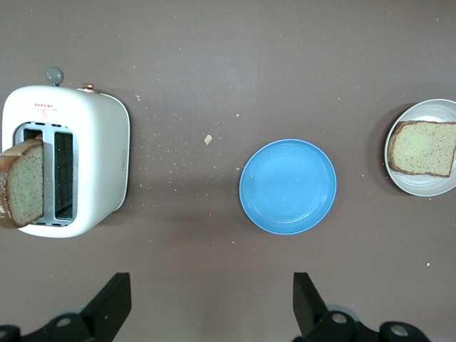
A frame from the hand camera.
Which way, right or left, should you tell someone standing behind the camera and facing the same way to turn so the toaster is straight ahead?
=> left
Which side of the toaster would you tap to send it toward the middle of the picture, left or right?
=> left
